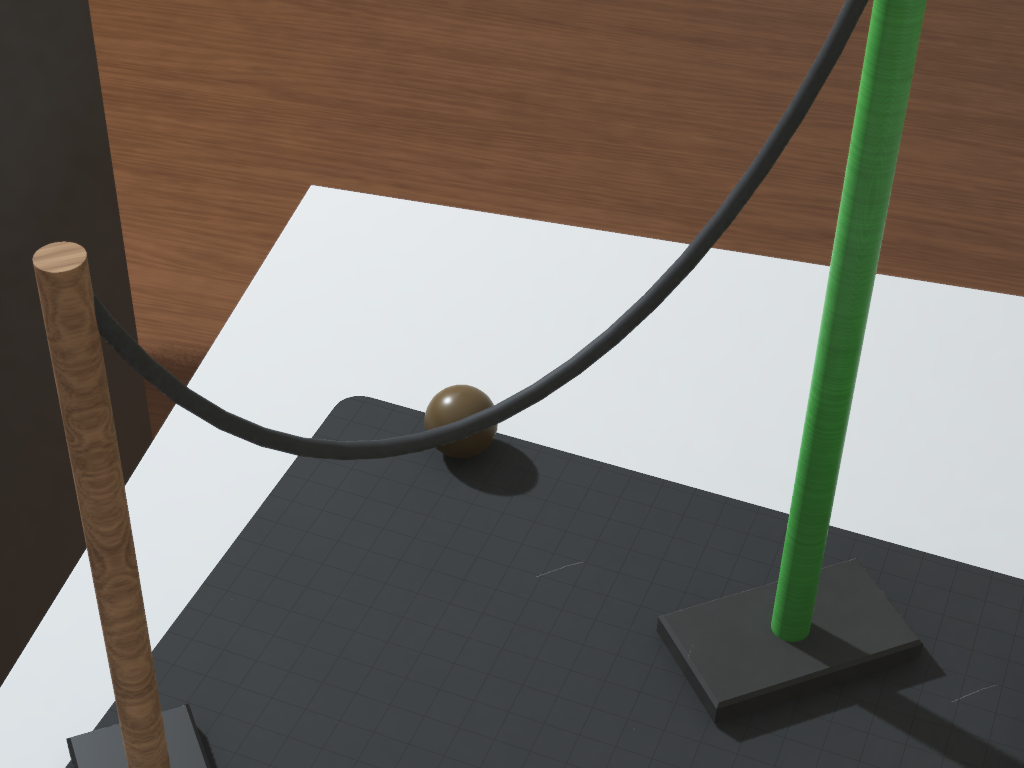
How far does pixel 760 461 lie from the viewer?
1.037 m

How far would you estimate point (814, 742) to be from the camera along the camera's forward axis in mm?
876

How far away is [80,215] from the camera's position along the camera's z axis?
4.149 ft

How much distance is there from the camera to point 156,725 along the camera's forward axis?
0.764 metres

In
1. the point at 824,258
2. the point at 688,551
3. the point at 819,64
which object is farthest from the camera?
the point at 824,258

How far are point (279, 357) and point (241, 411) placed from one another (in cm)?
5.5

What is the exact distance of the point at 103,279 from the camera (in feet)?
4.339

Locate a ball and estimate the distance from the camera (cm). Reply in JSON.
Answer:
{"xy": [456, 409], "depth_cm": 100.5}

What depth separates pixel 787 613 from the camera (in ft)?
2.936

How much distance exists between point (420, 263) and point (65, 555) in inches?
15.04

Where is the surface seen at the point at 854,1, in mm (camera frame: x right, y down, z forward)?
(131, -146, 676)

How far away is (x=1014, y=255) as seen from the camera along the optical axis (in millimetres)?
2312

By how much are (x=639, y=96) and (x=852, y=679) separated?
1.797 m

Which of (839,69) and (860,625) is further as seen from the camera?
(839,69)

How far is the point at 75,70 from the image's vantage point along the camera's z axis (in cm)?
121.7

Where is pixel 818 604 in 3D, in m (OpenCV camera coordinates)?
(0.161, 0.116, 0.927)

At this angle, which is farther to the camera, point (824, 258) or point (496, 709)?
point (824, 258)
